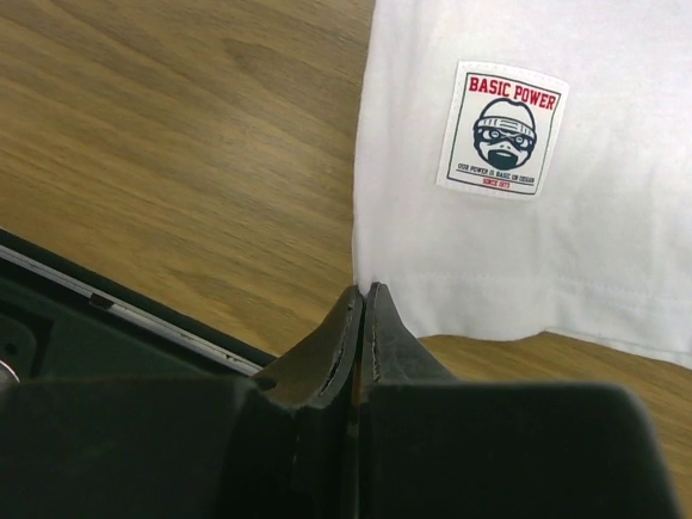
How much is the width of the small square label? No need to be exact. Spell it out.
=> forty millimetres
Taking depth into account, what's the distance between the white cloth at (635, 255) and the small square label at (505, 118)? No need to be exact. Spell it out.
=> seventy-three millimetres
